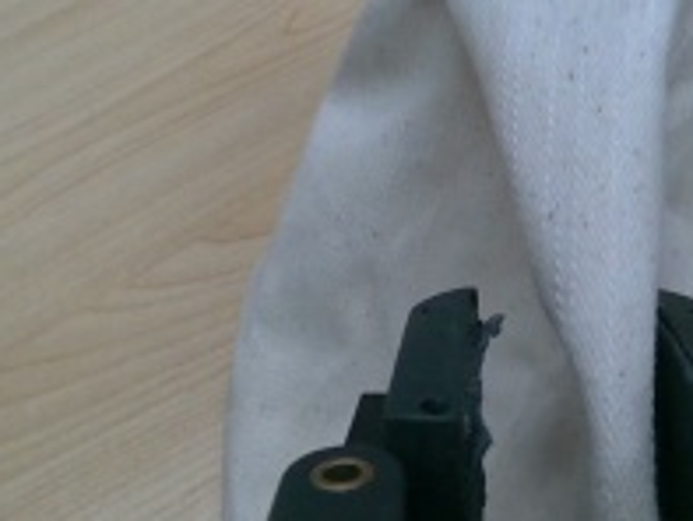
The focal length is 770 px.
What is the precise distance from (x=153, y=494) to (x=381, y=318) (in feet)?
0.248

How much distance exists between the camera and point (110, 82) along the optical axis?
253mm

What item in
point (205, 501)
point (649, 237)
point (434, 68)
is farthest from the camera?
point (205, 501)

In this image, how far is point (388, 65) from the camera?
0.165 meters

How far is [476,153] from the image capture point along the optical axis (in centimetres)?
15.2

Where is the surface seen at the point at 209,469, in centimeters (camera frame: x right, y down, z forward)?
(-3.3, 5.2, 19.3)

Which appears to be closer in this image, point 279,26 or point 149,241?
point 149,241

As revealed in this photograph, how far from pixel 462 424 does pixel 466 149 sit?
0.289 ft

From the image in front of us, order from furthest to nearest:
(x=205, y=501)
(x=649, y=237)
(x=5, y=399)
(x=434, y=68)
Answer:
(x=5, y=399) → (x=205, y=501) → (x=434, y=68) → (x=649, y=237)

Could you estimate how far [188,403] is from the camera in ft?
0.662

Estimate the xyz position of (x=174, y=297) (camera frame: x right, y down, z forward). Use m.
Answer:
(-0.045, 0.010, 0.216)

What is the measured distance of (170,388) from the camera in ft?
0.670

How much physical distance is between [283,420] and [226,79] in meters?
0.119

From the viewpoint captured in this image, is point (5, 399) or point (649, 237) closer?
point (649, 237)

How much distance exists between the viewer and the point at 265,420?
0.172 meters

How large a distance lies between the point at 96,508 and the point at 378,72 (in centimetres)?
12.4

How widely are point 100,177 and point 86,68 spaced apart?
0.041m

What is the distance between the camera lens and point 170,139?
0.786 ft

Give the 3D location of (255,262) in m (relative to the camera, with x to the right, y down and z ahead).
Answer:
(-0.024, 0.001, 0.216)

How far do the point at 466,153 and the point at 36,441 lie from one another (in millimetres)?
132

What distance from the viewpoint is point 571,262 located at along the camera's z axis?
3.26 inches

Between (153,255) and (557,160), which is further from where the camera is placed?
(153,255)

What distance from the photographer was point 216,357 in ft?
0.675
